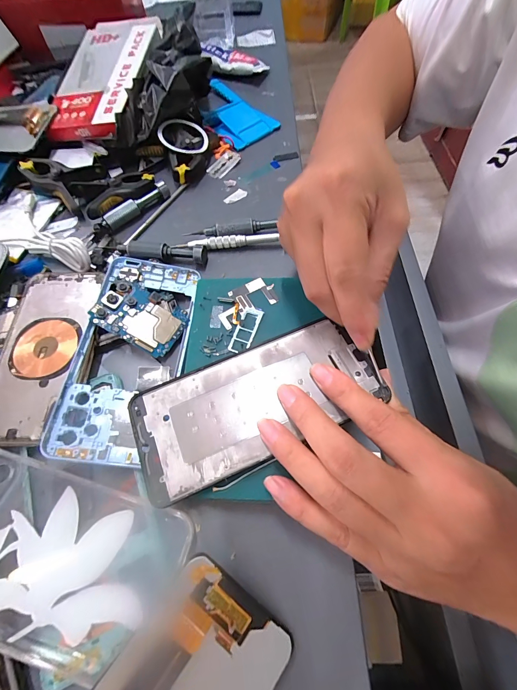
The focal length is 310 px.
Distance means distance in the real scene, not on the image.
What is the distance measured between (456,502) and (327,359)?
0.347 ft

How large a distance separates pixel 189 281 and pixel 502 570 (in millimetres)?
272

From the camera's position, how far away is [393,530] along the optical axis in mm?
148

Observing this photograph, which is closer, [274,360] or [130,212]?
[274,360]

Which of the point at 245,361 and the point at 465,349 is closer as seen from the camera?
the point at 245,361

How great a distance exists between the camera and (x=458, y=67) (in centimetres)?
27.1

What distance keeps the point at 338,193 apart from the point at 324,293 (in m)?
0.057

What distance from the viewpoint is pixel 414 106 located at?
1.019ft

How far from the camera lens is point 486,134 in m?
0.249

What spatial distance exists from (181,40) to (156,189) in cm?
19.0

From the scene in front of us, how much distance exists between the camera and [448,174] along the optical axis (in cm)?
138.7

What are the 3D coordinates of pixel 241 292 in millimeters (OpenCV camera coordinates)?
(-14, -43, 250)

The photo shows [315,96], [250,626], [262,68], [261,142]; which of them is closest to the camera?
[250,626]

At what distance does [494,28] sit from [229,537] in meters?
0.419

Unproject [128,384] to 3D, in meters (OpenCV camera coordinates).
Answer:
(-0.097, 0.030, 0.230)

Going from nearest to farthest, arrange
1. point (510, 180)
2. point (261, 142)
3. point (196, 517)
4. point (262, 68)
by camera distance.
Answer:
point (196, 517)
point (510, 180)
point (261, 142)
point (262, 68)

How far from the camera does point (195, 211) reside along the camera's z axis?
0.321 metres

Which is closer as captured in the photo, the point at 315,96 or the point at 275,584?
the point at 275,584

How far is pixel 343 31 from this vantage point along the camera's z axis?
1.936 metres

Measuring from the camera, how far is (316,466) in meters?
0.164

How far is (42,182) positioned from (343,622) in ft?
1.456

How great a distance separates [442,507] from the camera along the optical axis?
14.1 cm

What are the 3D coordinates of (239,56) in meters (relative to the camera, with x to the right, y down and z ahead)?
(-0.027, -0.406, 0.430)
